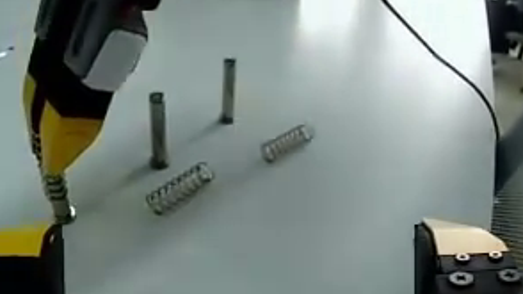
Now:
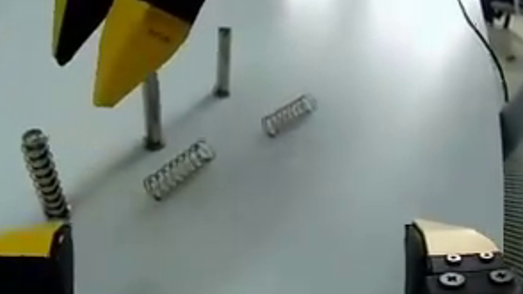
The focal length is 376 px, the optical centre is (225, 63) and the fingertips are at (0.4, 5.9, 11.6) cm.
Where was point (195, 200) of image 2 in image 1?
[197, 217]
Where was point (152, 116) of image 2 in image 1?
[157, 139]
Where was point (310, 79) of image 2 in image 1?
[309, 109]
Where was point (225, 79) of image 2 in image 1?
[229, 107]
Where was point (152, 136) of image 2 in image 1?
[157, 156]
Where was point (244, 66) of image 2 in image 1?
[247, 96]
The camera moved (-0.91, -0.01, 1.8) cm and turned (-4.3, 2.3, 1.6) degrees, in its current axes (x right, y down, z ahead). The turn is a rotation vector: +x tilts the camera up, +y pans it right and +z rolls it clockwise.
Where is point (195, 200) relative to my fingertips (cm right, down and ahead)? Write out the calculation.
Same point in image 1: (197, 217)
Lens distortion: too large to triangulate
Depth ~ 21.0 cm
Right of the camera ~ -1.7 cm
Down from the camera ~ 8.0 cm
Offset = (right, down, depth) - fingertips = (-1.7, 8.0, 21.0) - (0.4, 5.9, 11.6) = (-2.1, 2.1, 9.4) cm
Is that point where the fingertips would close? no
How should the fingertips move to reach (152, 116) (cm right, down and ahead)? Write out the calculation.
Same point in image 1: (157, 139)
Lens distortion: small
With the camera's turn undone = (157, 139) rotated by (4.3, -2.3, -1.6) degrees = (144, 113)
Shift in x = 144 - 152 = -8 px, too small to triangulate
Depth ~ 24.0 cm
Right of the camera ~ -4.8 cm
Down from the camera ~ 3.5 cm
Offset = (right, down, depth) - fingertips = (-4.8, 3.5, 24.0) - (0.4, 5.9, 11.6) = (-5.2, -2.4, 12.4) cm
Is that point where the fingertips would close? no
